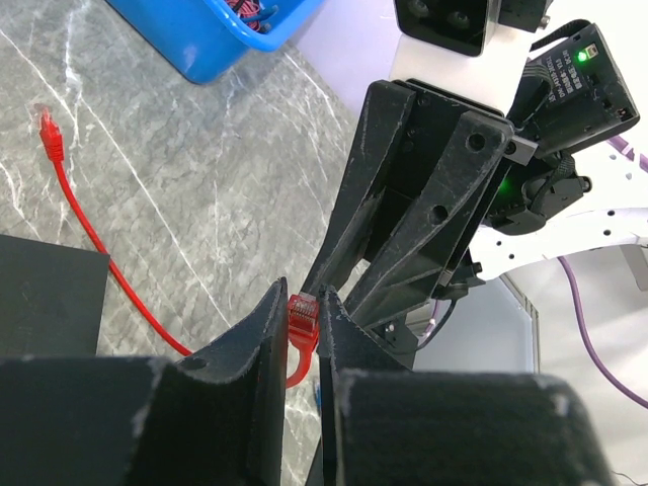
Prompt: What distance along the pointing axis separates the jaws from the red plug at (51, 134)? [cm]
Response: 21.6

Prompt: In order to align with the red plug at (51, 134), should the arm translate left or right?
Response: left

